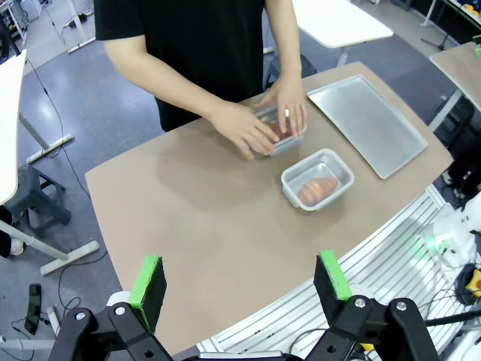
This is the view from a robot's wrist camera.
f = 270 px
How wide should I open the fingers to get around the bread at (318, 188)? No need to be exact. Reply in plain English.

The breadth of the bread at (318, 188) is about 6 centimeters.

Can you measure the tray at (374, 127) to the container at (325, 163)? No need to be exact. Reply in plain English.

Going straight from the tray at (374, 127) to the container at (325, 163) covers 28 centimeters.

